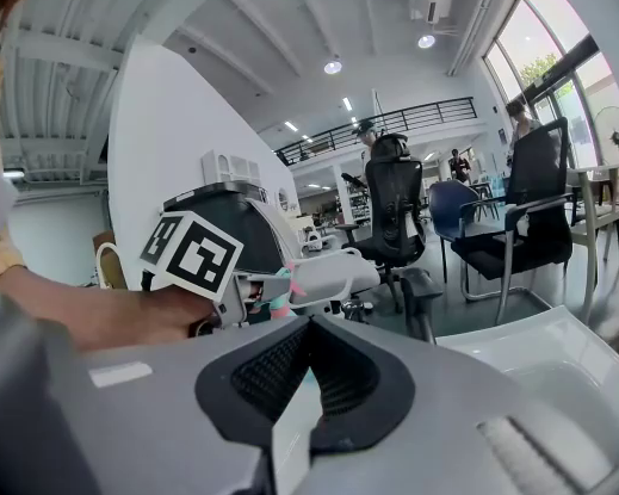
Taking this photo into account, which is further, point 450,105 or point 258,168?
point 450,105

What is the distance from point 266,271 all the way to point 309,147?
6.022 metres

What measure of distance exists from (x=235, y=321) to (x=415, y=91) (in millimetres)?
6568

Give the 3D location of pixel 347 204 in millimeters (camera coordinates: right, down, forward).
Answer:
(1212, -1349, 5490)

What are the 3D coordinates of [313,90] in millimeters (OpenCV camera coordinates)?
(108, -4987, 4471)

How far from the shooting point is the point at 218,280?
6.21 inches

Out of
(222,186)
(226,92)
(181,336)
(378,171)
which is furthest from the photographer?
(226,92)

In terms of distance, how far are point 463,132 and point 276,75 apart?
5797mm

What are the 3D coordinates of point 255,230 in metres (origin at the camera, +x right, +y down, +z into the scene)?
(-0.294, -0.089, 0.957)

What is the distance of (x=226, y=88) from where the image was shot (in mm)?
4279

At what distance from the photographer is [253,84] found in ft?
14.066

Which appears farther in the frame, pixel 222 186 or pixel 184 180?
pixel 184 180

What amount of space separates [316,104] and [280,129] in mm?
1598

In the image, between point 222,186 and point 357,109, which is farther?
point 357,109

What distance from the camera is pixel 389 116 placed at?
4.257m

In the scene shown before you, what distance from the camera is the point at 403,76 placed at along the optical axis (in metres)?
3.487

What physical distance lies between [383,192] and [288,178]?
385.8 centimetres

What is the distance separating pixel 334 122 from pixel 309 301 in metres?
6.443

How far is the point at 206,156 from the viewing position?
6.607 ft

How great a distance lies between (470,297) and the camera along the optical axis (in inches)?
36.36

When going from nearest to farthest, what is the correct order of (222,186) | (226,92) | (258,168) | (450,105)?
(222,186) < (258,168) < (450,105) < (226,92)

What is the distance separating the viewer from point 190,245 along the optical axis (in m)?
0.140

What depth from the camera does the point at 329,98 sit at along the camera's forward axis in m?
4.621
